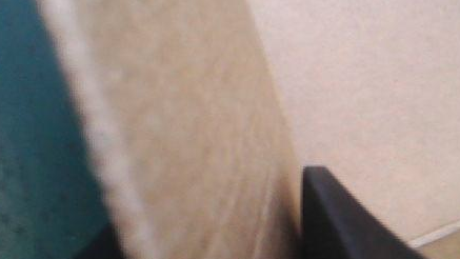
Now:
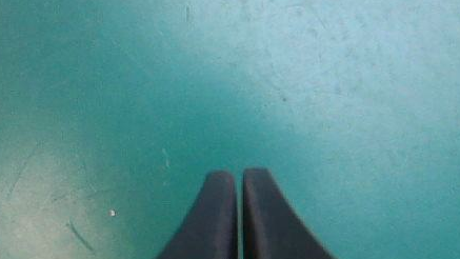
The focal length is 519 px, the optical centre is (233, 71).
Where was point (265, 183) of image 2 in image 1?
on the gripper
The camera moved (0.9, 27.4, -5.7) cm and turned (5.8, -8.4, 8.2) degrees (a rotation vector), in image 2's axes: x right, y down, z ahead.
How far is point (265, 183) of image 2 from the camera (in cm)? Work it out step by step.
In image 1: it moves with the camera, so can't triangulate
Estimated depth: about 10.7 cm
